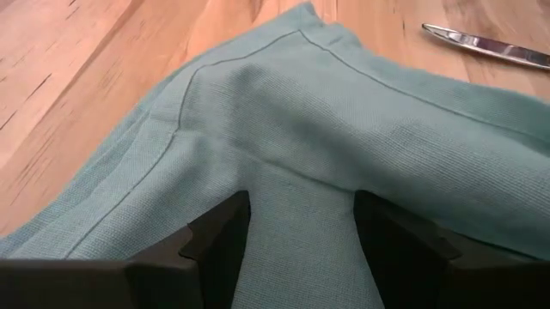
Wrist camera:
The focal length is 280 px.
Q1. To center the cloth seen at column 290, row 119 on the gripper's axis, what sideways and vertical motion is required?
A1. 0.004 m to the left / 0.031 m up

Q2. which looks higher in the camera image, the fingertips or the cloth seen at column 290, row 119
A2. the cloth seen at column 290, row 119

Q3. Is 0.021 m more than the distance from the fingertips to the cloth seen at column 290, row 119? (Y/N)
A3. N

